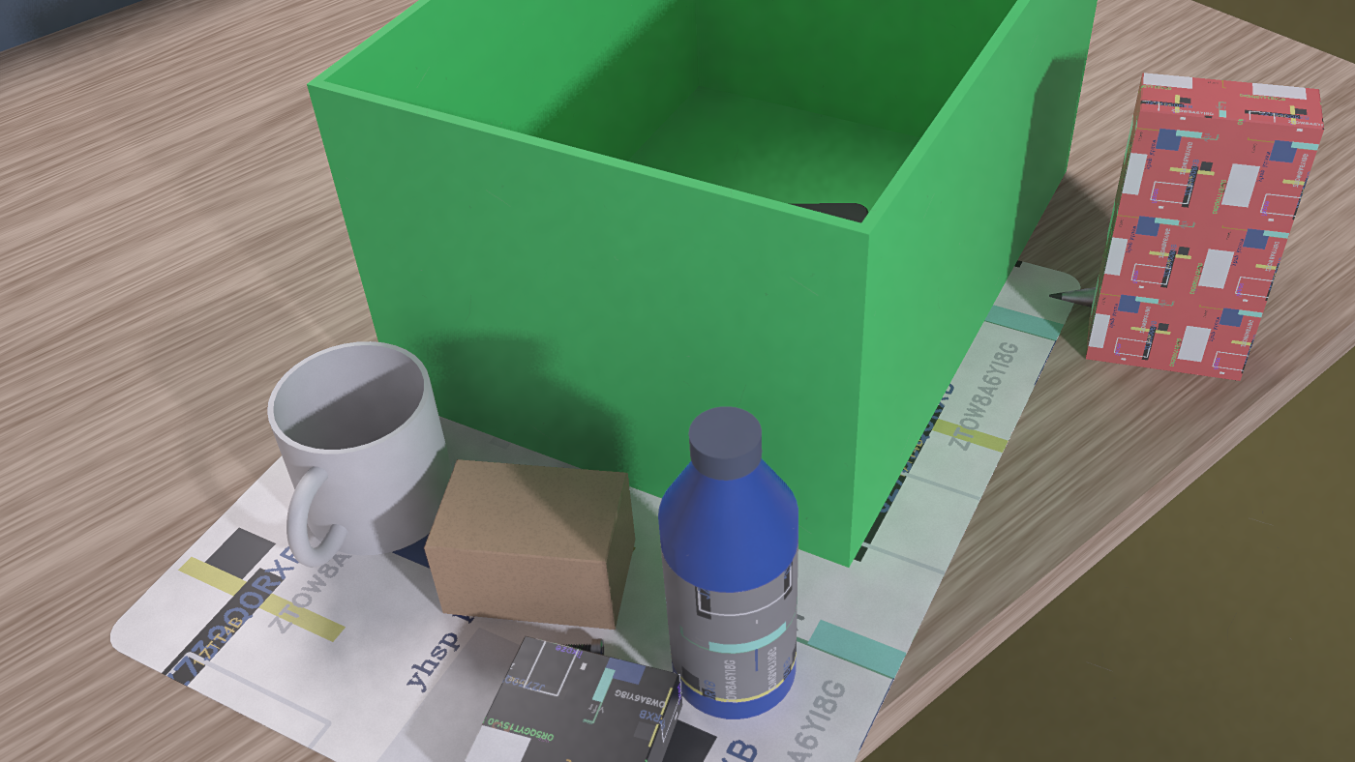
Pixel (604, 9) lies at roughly 88 centimetres from the camera.
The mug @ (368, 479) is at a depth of 68 centimetres.
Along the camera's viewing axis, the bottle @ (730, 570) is 55 centimetres out.
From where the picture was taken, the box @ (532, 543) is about 65 centimetres away.
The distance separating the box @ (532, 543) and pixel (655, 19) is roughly 46 centimetres.
